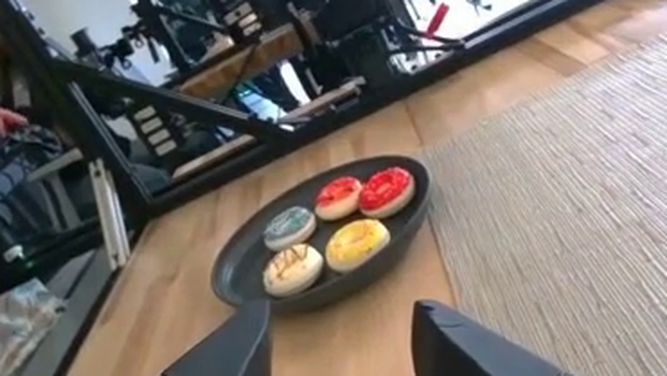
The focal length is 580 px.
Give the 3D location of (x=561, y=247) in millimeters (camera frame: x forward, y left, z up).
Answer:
(359, -137, -36)

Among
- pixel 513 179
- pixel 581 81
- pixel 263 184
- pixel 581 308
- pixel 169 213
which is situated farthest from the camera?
pixel 169 213

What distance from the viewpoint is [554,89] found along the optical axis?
0.55 metres

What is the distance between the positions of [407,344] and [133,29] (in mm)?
2358

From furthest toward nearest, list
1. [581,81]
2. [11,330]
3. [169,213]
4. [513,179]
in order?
[11,330] > [169,213] > [581,81] > [513,179]

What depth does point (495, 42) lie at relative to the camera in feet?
2.35

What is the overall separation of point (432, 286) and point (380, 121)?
34.9 cm

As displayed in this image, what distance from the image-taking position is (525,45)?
0.69 meters

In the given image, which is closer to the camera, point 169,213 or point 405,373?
point 405,373

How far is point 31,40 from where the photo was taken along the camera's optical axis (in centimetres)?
69.3

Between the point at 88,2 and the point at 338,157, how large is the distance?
3.01 meters

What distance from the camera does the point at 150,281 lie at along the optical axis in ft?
1.98

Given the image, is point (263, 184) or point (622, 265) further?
point (263, 184)

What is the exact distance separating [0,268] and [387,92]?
604 millimetres

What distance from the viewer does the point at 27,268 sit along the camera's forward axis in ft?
2.73

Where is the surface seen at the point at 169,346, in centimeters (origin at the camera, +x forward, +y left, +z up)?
(46.7, 13.4, -13.0)

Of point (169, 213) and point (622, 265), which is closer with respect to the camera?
point (622, 265)

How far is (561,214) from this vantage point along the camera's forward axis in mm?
387

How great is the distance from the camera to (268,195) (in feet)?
2.16

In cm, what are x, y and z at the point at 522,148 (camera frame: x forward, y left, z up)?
(48.9, -15.2, 3.1)

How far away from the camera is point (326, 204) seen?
51.5 cm

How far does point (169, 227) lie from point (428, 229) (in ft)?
1.28

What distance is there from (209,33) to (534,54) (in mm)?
1937
